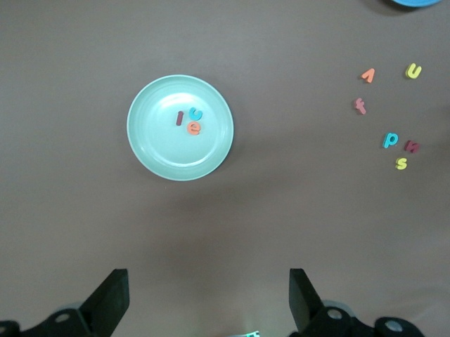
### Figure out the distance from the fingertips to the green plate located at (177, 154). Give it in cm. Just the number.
39

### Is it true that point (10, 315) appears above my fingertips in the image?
no

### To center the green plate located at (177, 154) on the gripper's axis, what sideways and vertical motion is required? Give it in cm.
9 to the left, 6 up

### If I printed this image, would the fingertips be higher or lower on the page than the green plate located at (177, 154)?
lower

